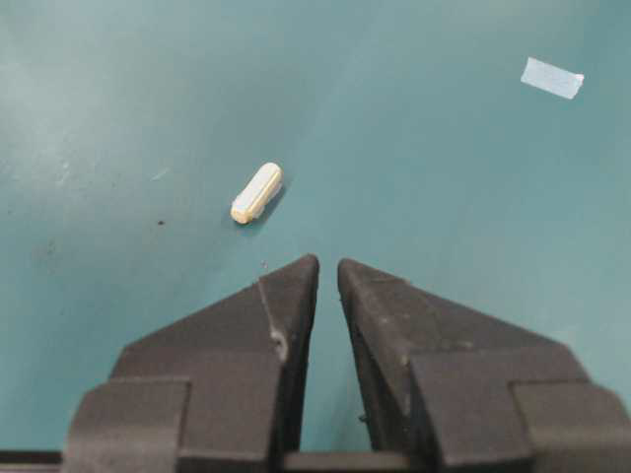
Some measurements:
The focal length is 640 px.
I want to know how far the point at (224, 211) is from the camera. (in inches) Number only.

9.1

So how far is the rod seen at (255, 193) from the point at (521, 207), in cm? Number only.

10.3

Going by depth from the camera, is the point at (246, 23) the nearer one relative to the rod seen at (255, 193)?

no

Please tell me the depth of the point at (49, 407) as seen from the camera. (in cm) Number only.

18.7

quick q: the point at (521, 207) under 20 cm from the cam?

no

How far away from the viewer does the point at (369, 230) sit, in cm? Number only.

23.3

